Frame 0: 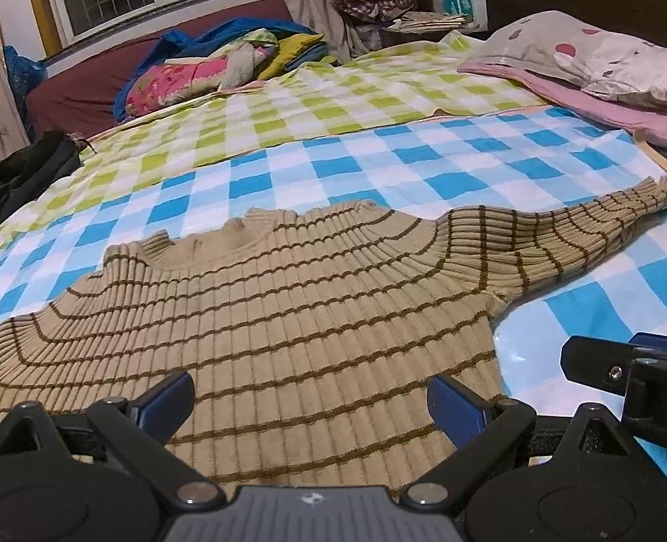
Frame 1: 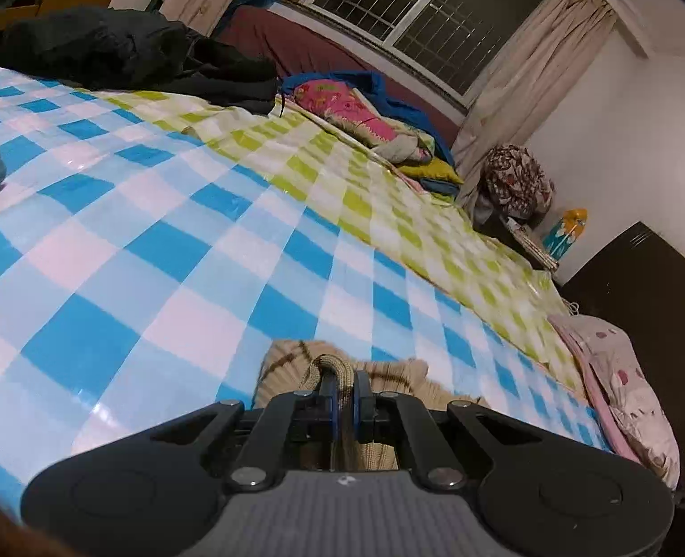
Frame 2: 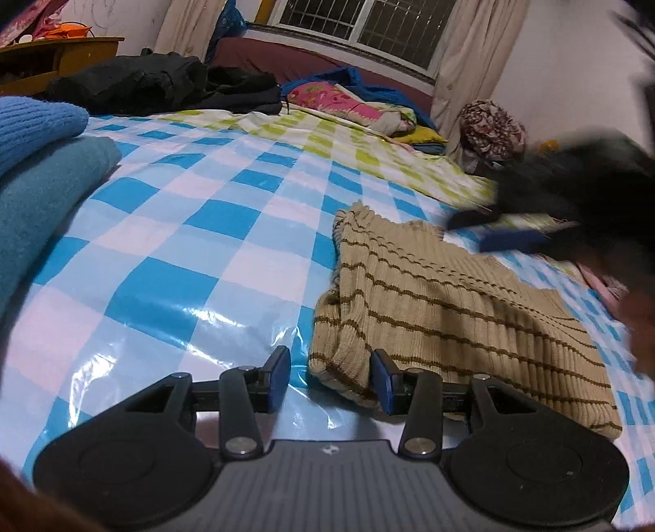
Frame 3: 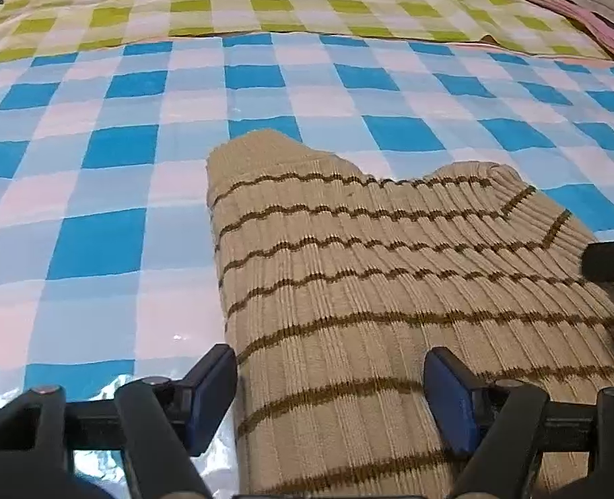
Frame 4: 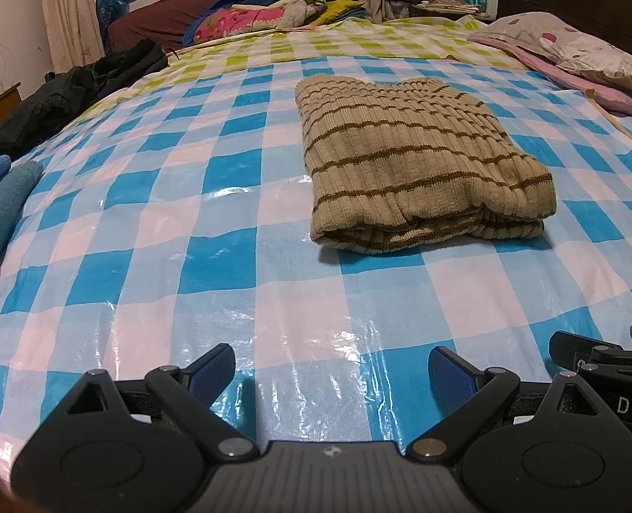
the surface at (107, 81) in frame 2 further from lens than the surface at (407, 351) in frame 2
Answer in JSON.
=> {"answer": true}
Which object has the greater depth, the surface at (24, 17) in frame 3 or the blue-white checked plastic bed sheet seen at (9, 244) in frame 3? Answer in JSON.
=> {"answer": "surface at (24, 17) in frame 3"}
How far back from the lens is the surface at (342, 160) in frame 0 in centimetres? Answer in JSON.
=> {"answer_cm": 53.2}
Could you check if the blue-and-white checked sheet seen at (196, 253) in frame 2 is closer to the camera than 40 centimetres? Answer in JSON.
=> {"answer": true}
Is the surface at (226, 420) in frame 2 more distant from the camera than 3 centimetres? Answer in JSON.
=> {"answer": true}
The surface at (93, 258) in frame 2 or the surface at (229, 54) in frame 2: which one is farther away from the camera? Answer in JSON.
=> {"answer": "surface at (229, 54) in frame 2"}
